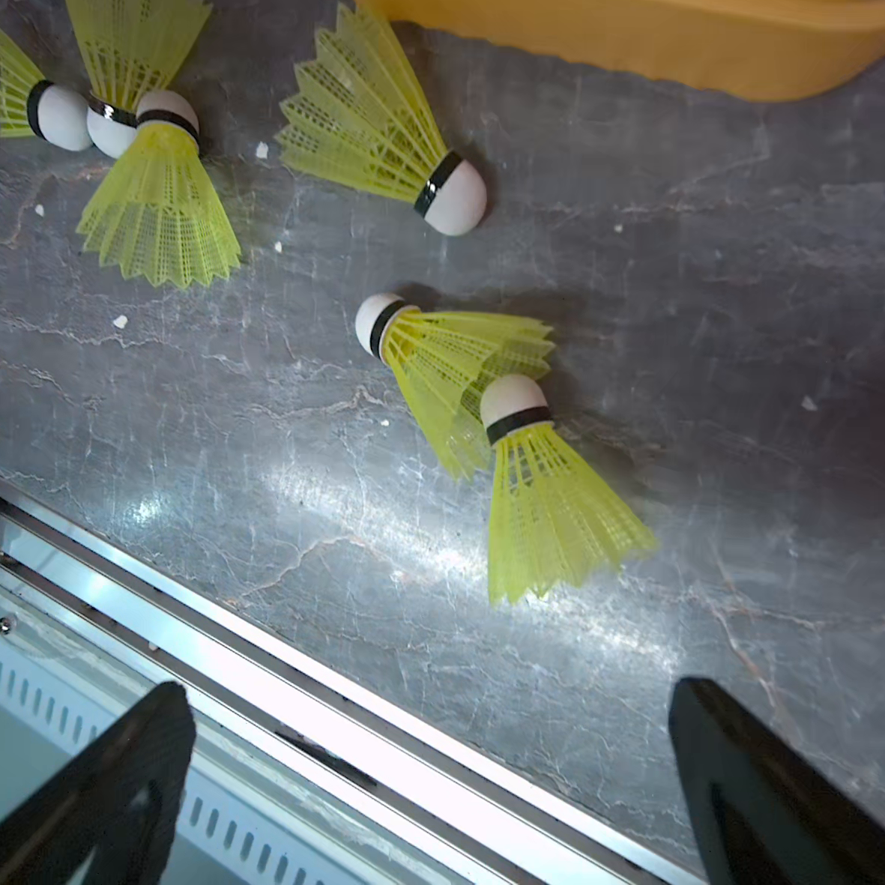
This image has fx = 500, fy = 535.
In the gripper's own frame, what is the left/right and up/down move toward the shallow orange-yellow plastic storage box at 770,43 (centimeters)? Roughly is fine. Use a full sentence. Aligning the claw with the shallow orange-yellow plastic storage box at 770,43 in the tool frame takes 10 cm right and 11 cm up.
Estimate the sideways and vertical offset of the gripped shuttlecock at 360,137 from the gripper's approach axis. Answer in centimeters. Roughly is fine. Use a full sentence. The in-plane displacement from the gripper axis to the gripped shuttlecock at 360,137 amounts to 3 cm left and 9 cm up.
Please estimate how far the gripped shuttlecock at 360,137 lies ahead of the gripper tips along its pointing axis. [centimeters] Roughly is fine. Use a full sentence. For the fingertips to be even with the gripped shuttlecock at 360,137, the arm must advance 15 cm.
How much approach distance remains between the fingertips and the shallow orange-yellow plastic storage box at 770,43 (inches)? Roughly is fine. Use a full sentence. Counting only the direction the gripper points, the shallow orange-yellow plastic storage box at 770,43 is ahead of the jaw tips by 4 in.
